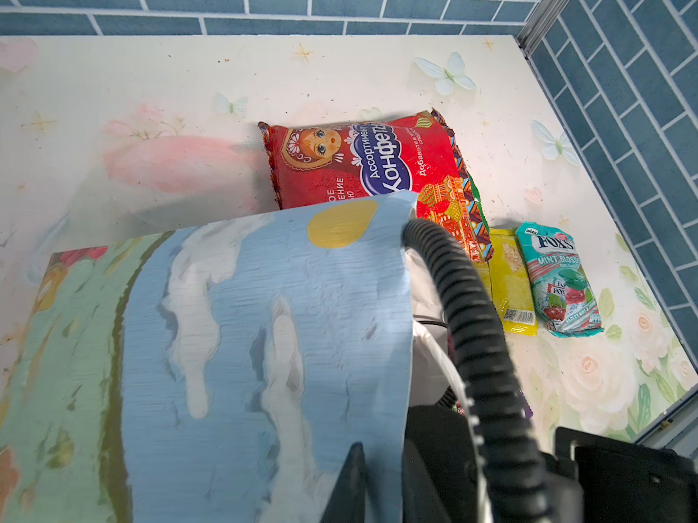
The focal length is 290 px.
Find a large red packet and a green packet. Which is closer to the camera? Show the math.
Large red packet: pixel (329, 164), depth ≈ 31.1 cm
Green packet: pixel (565, 300), depth ≈ 38.9 cm
Comparison: 31.1 < 38.9
Answer: large red packet
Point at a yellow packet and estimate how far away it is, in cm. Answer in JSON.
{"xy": [507, 267], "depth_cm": 39.7}
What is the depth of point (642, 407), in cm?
44.3
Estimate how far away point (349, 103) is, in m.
0.436
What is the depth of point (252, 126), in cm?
38.0
